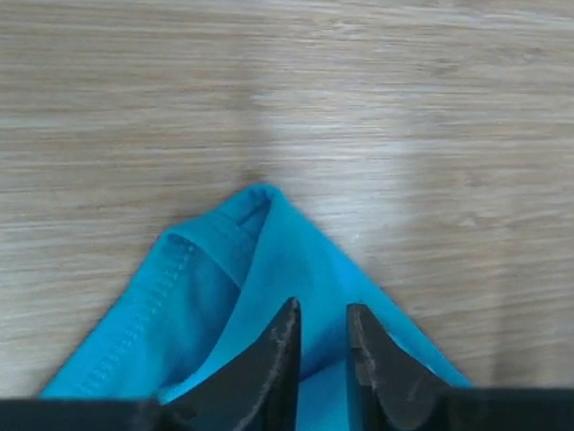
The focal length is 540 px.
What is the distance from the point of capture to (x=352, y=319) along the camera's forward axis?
125 millimetres

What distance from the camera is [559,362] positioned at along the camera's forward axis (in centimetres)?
22.9

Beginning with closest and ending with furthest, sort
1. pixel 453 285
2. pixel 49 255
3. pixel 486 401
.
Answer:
pixel 486 401, pixel 49 255, pixel 453 285

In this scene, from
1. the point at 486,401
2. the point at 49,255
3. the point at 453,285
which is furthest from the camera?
the point at 453,285

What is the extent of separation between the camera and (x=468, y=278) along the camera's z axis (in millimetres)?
206

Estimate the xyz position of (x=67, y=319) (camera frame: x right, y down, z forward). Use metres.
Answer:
(-0.069, 0.033, 0.175)

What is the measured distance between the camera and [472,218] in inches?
7.89

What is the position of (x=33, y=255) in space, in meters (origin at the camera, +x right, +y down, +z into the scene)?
(-0.076, 0.012, 0.168)

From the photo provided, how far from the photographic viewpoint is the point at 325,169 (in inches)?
7.19

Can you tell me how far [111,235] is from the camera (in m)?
0.172

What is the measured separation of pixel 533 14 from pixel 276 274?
0.130 metres

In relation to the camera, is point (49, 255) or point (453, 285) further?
point (453, 285)

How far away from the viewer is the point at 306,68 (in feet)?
0.569

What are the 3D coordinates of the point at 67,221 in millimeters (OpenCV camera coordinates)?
(-66, 2, 168)

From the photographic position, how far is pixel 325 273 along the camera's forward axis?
0.581 feet

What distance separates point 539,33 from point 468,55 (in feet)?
0.098

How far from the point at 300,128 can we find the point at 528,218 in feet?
0.330

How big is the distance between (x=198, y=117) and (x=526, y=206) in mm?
130

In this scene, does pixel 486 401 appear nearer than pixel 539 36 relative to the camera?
Yes

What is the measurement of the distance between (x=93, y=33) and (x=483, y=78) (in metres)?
0.128

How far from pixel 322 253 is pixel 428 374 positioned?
0.299 feet

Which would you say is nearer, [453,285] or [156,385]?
[156,385]

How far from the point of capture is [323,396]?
182 mm
